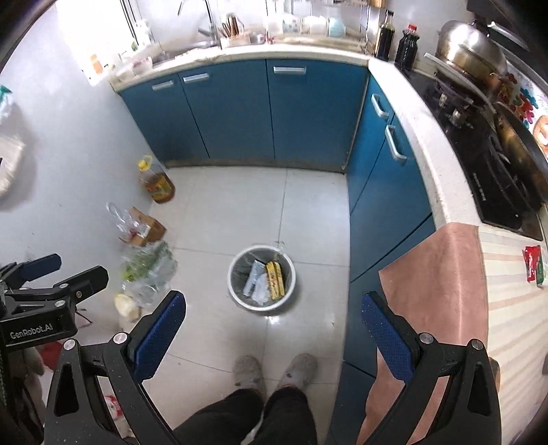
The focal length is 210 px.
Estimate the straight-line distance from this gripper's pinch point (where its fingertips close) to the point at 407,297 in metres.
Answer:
0.32

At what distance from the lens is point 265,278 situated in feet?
2.66

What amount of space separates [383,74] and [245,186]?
95.6 cm

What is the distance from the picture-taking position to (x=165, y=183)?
115.0 cm

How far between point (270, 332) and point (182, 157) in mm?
1162

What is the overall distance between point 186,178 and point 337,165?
970 mm

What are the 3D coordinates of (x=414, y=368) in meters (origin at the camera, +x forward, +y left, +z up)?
(0.055, -0.055, -0.052)

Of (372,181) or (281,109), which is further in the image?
(281,109)

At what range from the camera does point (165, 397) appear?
0.75 metres

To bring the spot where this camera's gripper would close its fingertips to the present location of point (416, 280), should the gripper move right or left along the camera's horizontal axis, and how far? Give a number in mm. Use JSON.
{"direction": "right", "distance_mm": 249}

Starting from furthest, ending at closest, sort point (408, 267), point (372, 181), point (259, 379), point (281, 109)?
point (281, 109) > point (259, 379) > point (372, 181) > point (408, 267)

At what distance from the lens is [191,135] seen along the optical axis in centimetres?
105.6

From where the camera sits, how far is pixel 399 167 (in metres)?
0.43

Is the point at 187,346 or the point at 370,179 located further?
the point at 187,346

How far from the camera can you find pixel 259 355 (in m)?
0.85

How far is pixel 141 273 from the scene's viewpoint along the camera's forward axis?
3.057ft

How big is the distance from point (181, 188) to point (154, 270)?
58.1cm

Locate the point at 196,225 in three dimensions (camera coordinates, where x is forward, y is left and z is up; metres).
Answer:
(1.155, 0.433, 0.038)

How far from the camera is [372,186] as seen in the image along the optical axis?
66.9 cm

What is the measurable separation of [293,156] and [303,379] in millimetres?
1127

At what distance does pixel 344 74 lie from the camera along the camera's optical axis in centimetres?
63.4

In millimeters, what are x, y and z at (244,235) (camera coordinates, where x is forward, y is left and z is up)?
(1107, 149, -17)

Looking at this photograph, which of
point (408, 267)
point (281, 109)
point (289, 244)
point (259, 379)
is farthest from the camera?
point (289, 244)

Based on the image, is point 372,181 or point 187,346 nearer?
point 372,181

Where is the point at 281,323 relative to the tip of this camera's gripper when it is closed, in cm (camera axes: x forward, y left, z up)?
(77.9, -3.8, -38.0)

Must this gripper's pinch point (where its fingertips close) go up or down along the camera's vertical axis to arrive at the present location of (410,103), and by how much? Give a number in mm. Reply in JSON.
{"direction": "up", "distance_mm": 367}

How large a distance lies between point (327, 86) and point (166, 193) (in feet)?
3.52
